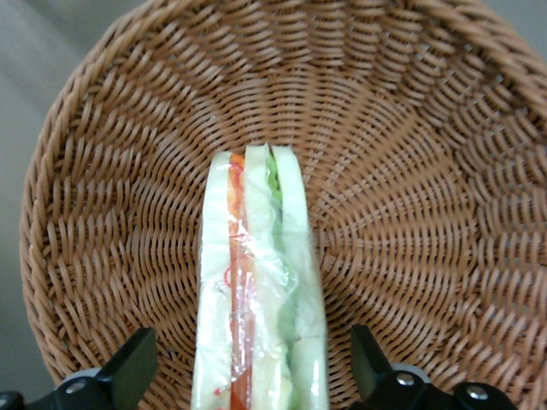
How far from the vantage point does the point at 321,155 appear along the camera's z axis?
20.0 centimetres

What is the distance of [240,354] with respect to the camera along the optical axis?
11.6cm

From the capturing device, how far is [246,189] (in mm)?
163

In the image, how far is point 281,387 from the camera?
0.109m

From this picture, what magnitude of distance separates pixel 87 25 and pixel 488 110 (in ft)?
0.851

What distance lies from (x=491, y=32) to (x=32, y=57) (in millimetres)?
286

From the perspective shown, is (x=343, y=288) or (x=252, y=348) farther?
(x=343, y=288)

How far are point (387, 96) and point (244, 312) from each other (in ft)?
0.501

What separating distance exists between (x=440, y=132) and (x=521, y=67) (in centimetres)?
5.3

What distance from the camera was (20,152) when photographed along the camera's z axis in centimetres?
23.8

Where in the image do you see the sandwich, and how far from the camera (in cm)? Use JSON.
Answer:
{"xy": [261, 299], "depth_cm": 12.7}

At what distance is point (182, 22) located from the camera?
0.174m

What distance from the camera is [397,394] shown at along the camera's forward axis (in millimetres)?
95

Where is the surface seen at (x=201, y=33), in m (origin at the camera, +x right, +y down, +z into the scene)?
(-0.041, -0.097, 0.182)

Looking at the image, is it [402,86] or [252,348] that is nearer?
[252,348]

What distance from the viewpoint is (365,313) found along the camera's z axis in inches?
8.06

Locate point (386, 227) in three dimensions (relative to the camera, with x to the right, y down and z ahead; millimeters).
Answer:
(66, 11, 198)

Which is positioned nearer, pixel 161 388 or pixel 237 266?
pixel 237 266
